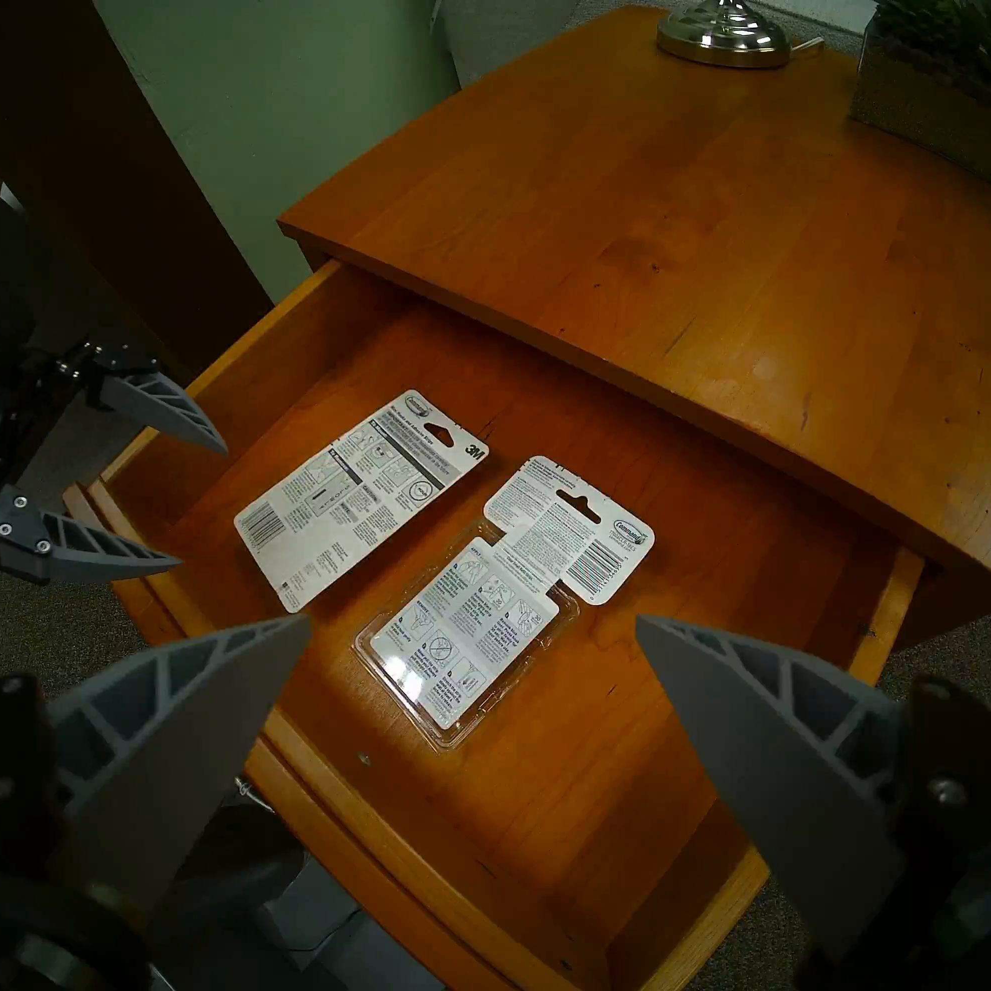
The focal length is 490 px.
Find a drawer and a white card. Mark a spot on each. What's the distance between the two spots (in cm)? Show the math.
Drawer: at (567, 851), depth ≈ 24.1 cm
White card: at (336, 507), depth ≈ 33.6 cm
Difference across the image ≈ 23.4 cm
Depth difference = 33.6 - 24.1 = 9.5 cm
Total distance = sqrt(difference across the image^2 + depth difference^2) = sqrt(23.4^2 + 9.5^2) = 25.3 cm
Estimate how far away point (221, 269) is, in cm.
69.5
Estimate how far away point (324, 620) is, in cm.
32.6
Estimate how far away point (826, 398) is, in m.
0.23
